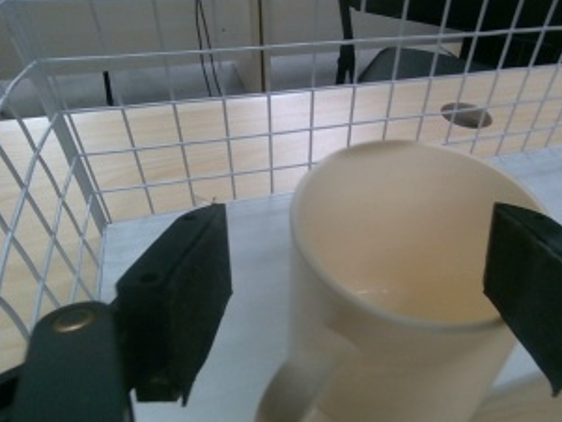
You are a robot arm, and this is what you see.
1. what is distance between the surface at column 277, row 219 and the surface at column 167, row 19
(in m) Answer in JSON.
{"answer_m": 1.706}
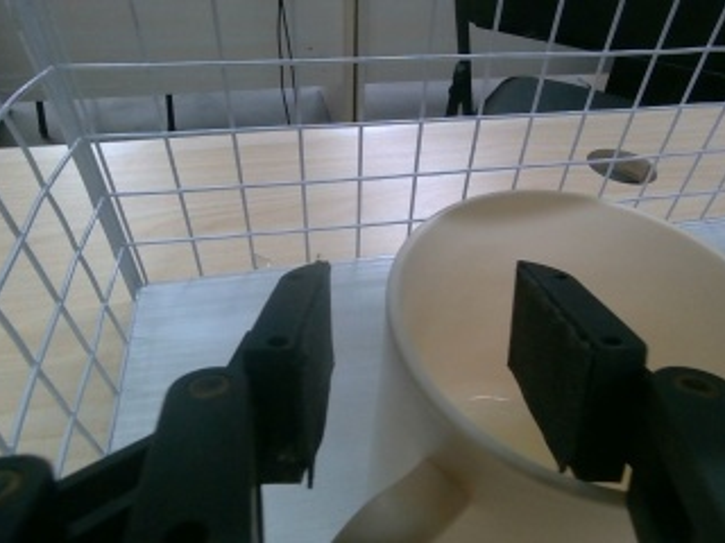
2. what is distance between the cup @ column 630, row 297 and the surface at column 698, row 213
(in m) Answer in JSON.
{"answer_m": 0.196}
